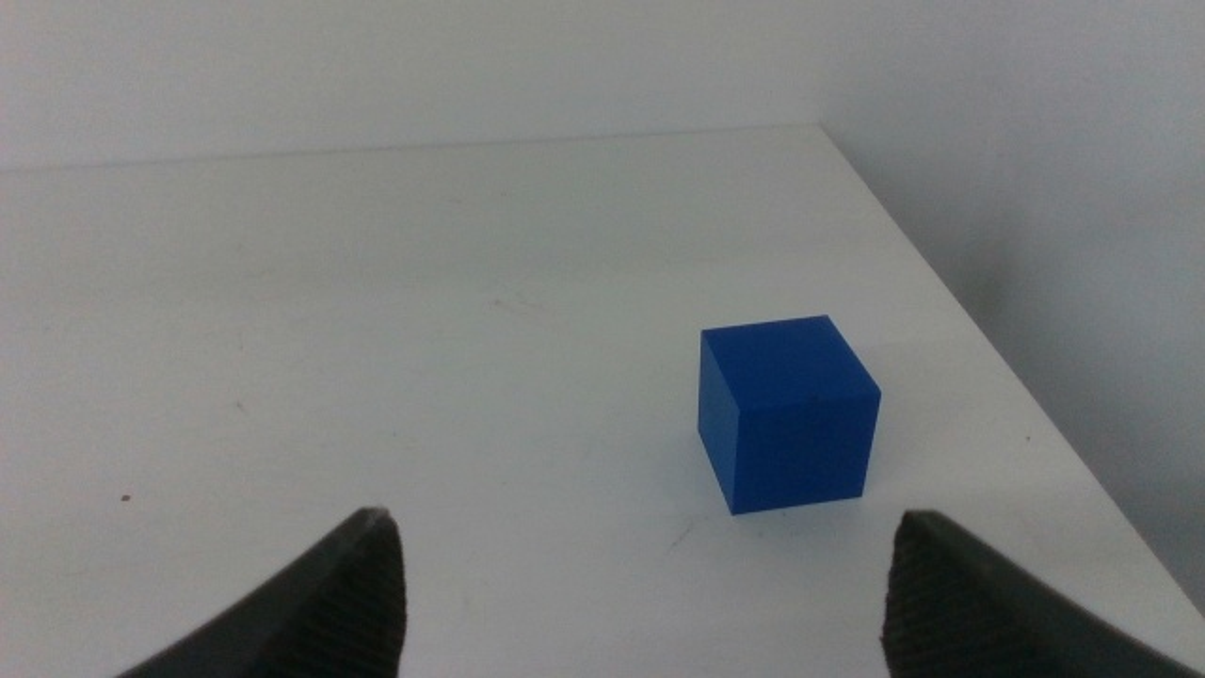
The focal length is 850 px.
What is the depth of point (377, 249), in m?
0.49
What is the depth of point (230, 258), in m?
0.48
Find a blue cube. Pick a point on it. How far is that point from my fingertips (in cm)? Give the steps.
Where the fingertips would meet: pixel (650, 564), depth ≈ 11.9 cm
Blue cube: pixel (787, 392), depth ≈ 29.4 cm
Forward = object depth − fingertip depth = 29.4 − 11.9 = 17.5 cm
Right of the fingertips ≈ 5.7 cm
Down from the fingertips ≈ -1.2 cm
Straight-line distance = √(forward² + right² + down²) = √(17.5² + 5.7² + (-1.2)²) = 18.4 cm
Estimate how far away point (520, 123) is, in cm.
62.1
